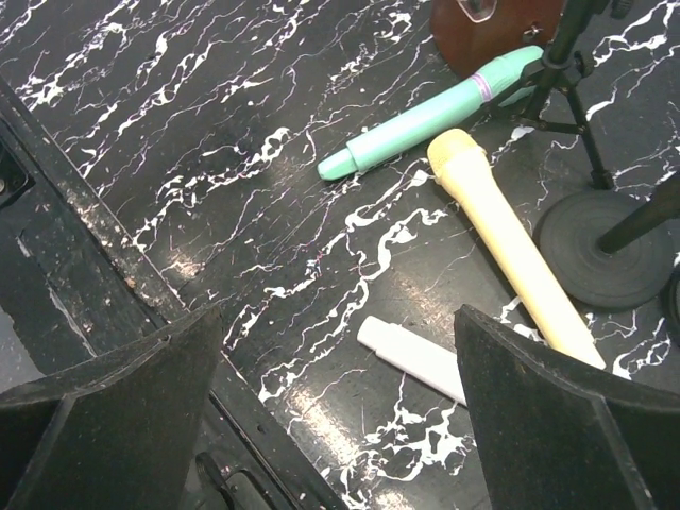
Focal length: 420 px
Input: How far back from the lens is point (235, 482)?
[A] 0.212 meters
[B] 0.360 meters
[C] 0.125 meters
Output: [B]
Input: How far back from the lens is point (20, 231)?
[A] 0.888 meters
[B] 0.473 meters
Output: [B]
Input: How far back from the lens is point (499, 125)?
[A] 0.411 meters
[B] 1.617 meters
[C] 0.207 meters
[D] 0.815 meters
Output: [A]
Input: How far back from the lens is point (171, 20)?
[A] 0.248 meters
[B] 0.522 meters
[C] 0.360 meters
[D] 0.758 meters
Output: [B]
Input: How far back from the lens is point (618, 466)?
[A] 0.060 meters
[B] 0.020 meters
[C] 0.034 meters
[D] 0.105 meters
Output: [A]
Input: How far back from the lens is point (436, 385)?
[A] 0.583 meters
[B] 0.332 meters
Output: [B]
